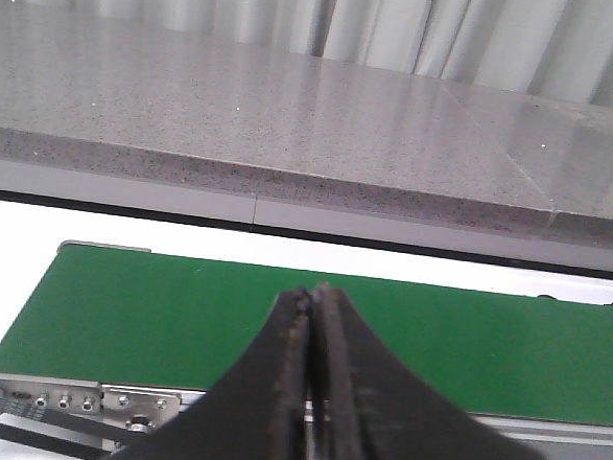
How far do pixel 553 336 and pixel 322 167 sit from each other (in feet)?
1.039

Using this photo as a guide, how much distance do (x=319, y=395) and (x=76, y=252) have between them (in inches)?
16.10

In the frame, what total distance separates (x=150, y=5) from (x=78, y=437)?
1060 mm

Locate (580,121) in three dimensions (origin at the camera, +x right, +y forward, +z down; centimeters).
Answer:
(57.9, 108.3, -22.9)

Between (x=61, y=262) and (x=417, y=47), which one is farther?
(x=417, y=47)

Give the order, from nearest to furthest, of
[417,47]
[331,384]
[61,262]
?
[331,384] → [61,262] → [417,47]

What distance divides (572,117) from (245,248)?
843 mm

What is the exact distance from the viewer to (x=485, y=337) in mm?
454

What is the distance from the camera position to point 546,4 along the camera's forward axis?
3.811ft

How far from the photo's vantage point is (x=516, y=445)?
0.060 metres

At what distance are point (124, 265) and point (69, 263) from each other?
44 mm

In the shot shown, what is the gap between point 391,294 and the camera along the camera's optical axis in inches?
18.97

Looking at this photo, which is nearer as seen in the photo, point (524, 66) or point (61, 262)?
point (61, 262)

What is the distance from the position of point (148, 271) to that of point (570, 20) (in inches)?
47.65

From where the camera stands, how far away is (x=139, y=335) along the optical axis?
0.387 metres

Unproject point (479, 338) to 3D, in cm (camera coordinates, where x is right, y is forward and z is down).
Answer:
(15.0, 45.1, 9.3)

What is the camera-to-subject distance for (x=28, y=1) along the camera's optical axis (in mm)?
1115

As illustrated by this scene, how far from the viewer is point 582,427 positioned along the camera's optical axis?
0.390 meters

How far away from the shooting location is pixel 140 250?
0.473 metres

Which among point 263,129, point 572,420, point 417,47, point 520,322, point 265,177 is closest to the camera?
point 572,420

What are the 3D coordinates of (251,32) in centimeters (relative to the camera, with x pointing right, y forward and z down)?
(-12.8, 117.0, -45.6)

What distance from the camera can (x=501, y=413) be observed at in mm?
384

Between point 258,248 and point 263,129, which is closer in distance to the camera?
point 258,248
